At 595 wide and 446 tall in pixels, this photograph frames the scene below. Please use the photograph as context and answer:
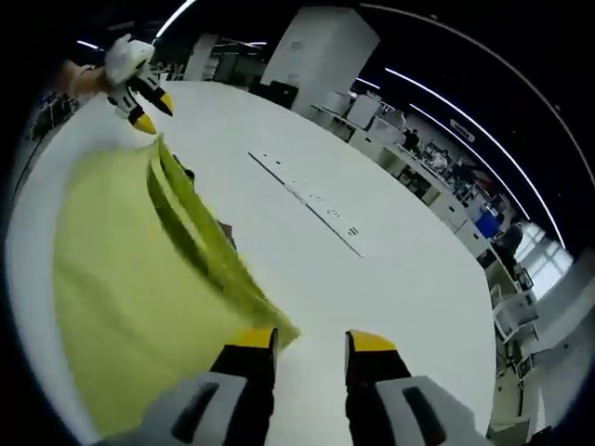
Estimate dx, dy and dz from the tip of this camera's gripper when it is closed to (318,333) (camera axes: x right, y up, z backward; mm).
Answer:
(-2, -31, -35)

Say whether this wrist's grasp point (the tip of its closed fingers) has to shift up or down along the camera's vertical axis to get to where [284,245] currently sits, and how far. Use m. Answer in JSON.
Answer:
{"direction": "up", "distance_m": 0.047}

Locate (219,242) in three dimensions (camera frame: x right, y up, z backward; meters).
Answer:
(-0.084, -0.004, -0.175)

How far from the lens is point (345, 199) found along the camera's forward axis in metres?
0.378

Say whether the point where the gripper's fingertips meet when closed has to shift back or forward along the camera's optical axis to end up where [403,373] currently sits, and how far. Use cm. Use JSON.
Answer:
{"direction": "back", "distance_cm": 6.6}

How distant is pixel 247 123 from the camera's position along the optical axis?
50.1cm

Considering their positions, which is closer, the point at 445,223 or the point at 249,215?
the point at 249,215

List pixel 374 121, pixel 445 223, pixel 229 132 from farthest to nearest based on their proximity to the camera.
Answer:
1. pixel 374 121
2. pixel 445 223
3. pixel 229 132

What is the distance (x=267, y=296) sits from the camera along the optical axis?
0.553 feet

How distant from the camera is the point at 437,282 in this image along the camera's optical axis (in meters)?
0.321

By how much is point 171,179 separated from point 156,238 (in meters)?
0.096

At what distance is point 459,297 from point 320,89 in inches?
113.83

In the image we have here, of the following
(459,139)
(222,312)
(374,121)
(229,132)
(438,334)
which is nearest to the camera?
(222,312)

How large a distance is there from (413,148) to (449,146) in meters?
1.374

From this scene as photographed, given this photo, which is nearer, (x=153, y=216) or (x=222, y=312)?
(x=222, y=312)

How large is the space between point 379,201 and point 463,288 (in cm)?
31.5

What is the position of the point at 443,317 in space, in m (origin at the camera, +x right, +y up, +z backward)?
(0.230, -0.134, -0.254)

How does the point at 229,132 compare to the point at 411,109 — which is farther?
the point at 411,109

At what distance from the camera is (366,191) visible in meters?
0.467

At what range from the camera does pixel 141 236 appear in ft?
0.451

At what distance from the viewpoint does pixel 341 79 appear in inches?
88.10

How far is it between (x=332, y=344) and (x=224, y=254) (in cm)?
13.0

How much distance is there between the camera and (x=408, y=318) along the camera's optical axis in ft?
0.726

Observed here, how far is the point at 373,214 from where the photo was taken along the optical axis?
386mm

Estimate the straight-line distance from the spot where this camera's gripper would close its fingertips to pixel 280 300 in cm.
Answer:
5.7

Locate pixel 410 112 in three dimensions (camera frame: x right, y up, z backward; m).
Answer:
(3.061, 3.742, -4.385)

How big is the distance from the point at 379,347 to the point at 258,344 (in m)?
0.060
